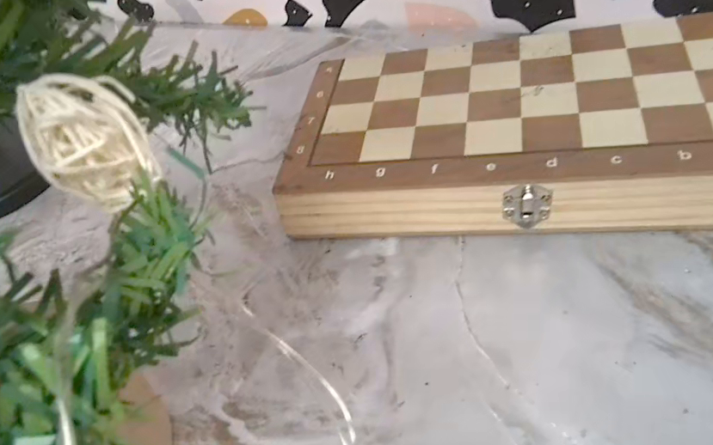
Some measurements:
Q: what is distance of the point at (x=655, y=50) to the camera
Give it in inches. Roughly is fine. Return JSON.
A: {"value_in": 12}
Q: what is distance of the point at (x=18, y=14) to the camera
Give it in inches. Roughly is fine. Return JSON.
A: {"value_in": 6}
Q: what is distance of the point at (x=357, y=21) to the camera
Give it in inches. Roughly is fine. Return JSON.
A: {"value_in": 20}
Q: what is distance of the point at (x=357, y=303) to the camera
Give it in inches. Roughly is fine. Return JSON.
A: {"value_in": 11}
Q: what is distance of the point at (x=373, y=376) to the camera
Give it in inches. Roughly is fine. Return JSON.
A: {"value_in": 9}
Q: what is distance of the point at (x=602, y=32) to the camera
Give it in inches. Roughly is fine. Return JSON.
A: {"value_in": 13}
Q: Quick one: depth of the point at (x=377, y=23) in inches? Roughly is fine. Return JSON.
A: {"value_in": 20}
